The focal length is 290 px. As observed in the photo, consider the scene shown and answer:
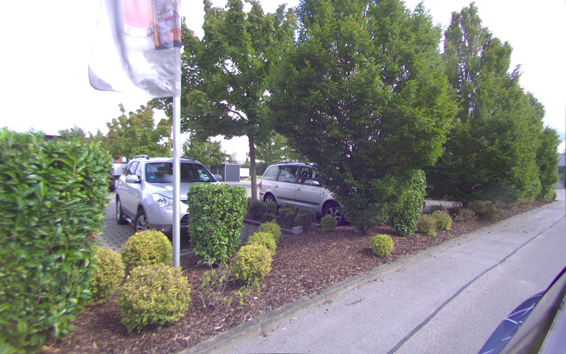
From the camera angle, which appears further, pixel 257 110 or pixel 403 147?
pixel 257 110

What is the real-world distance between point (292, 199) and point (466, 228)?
4.70 meters

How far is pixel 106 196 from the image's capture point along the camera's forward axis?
7.66 ft

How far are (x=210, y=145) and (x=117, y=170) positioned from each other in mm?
36702

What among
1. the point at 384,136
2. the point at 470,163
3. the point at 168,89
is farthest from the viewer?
the point at 470,163

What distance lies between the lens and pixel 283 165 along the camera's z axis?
9837 mm

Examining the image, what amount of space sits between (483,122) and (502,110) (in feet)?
1.76

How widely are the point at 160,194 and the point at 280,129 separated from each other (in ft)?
8.12

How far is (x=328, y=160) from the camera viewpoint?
548cm

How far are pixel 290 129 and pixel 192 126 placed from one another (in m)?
3.56

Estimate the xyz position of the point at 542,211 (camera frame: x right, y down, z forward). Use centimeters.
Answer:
(1081, 151, 1202)

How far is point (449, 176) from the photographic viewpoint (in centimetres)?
932

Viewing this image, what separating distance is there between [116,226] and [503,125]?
35.4 feet

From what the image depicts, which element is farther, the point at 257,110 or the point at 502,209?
the point at 502,209

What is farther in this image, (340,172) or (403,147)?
(340,172)

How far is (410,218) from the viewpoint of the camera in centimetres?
609

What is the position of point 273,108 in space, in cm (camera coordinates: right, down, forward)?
(-13, -132, 617)

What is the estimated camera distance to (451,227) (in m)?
7.23

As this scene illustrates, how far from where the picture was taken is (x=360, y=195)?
5433mm

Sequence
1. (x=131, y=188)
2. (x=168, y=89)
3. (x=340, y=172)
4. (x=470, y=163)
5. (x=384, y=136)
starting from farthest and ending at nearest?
(x=470, y=163), (x=131, y=188), (x=384, y=136), (x=340, y=172), (x=168, y=89)

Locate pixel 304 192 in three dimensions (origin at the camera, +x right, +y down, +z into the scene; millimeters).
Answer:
(759, 539, 8707)

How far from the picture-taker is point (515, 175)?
865 centimetres

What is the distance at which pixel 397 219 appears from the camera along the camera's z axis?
616 cm
